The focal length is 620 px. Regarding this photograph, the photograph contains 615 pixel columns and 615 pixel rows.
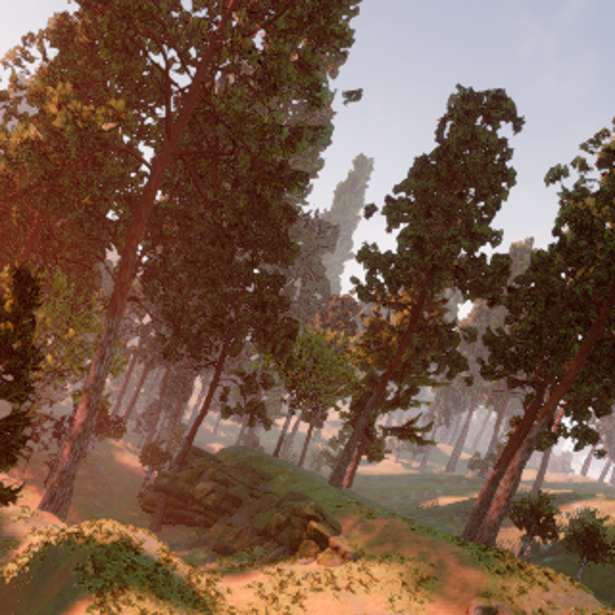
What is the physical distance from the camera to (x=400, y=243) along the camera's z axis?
1878 inches

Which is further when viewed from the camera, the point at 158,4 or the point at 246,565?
the point at 158,4

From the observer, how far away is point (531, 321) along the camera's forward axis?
4056cm

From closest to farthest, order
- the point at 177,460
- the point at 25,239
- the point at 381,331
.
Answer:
the point at 177,460 → the point at 25,239 → the point at 381,331

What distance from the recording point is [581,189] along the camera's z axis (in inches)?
1501

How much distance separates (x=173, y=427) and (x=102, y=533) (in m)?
46.7

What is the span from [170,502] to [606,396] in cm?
3181

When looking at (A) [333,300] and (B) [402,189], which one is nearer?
(B) [402,189]

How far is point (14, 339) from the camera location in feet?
84.8

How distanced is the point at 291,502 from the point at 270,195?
21852mm

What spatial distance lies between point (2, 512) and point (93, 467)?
934 inches

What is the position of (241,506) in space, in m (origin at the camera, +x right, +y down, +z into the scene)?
(-4.65, 13.91, 41.10)

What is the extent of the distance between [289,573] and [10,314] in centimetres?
1863

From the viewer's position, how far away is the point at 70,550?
84.7ft

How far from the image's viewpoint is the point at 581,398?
41512 millimetres

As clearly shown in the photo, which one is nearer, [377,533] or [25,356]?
[25,356]

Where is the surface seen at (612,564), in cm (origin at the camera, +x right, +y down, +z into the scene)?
(1860, 1629, 4034)

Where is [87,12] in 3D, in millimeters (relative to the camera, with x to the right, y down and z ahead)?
(-15469, -20000, 43862)

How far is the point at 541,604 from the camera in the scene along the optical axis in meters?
27.2

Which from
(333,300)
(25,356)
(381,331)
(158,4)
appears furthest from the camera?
(333,300)

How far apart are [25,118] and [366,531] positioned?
39.1 m

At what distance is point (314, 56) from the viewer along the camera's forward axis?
47.7m

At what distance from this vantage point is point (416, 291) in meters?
62.4
